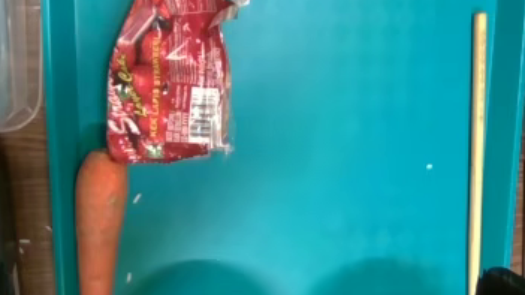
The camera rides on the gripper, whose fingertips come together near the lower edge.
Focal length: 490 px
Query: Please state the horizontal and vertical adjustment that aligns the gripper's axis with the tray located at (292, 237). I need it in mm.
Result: right by 32 / down by 146
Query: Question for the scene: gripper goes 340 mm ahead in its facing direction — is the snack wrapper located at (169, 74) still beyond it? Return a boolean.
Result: False
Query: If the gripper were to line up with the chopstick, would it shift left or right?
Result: right
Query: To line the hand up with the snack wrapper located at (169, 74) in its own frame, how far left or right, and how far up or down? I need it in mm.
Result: left by 43 / down by 30
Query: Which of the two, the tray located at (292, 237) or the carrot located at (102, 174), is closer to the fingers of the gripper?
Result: carrot
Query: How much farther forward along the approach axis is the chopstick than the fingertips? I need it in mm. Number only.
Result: 224
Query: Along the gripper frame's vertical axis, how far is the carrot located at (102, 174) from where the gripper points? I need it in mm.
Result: down by 81
